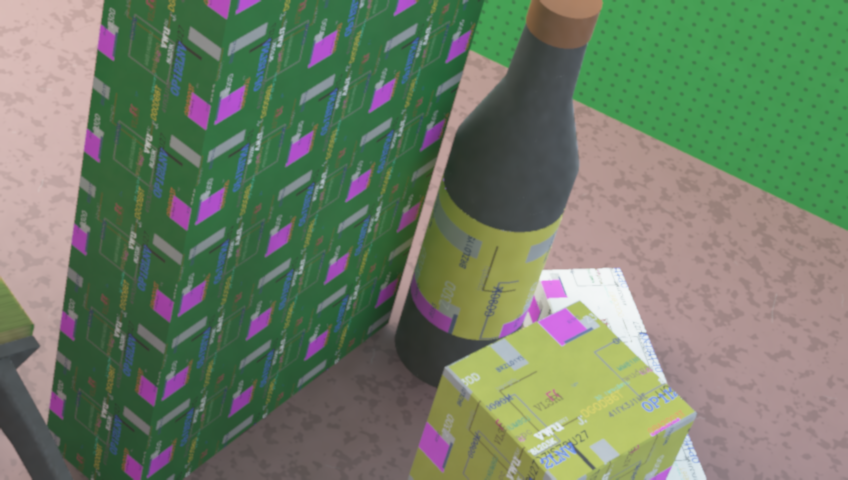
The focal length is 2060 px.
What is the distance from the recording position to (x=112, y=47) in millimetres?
784

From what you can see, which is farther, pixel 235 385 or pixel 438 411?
pixel 235 385

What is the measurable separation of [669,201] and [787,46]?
0.397 feet

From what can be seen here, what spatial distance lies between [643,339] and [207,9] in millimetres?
376

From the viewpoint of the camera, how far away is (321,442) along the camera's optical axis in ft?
3.252

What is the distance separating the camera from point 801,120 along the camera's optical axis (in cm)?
122.8

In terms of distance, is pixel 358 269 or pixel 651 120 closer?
pixel 358 269

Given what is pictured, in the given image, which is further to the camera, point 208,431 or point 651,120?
point 651,120

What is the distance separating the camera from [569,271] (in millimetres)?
1059

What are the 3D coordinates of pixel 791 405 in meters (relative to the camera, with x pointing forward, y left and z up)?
(1.076, -0.192, -0.086)

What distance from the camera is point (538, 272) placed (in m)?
0.990

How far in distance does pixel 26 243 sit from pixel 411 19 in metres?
0.283

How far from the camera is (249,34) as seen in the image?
75.5 centimetres

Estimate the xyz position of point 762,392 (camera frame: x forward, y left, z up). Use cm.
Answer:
(107.8, -17.7, -8.0)

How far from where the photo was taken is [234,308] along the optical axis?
88.9cm

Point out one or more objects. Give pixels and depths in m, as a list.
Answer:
- bottle [499, 198]: 0.940 m

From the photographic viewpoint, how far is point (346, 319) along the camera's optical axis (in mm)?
1004

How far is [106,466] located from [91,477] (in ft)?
0.056
